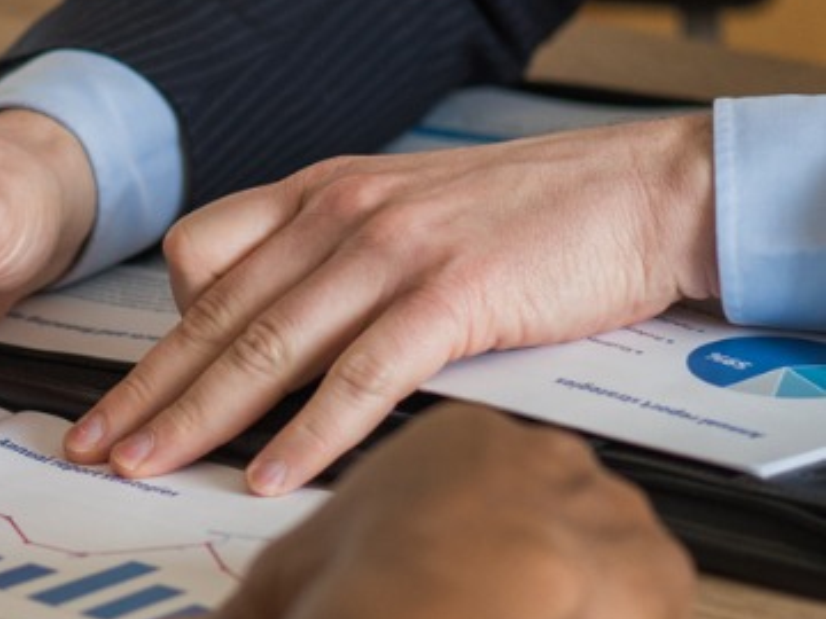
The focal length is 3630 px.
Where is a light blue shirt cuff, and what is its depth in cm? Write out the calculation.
Pixel: (108, 145)
Edge pixels: (49, 51), (159, 239)
Apparent span = sqrt((159 - 49)^2 + (239 - 51)^2) = 218 px
Physical span: about 7.1 cm
Depth = focal length * physical span / apparent span = 3630 * 7.1 / 218 = 118.2 cm
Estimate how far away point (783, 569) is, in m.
0.905
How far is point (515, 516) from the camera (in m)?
0.791
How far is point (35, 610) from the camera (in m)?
0.872
